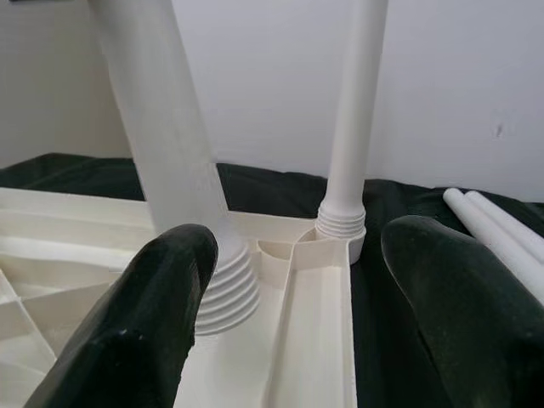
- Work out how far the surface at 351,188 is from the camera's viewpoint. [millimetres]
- 347 millimetres
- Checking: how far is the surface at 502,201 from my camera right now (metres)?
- 0.517 metres
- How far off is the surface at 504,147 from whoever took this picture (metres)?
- 0.508 metres
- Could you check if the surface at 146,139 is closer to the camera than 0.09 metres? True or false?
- False
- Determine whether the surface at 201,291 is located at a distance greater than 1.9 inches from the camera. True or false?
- True
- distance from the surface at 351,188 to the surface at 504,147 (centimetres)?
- 31.6 centimetres
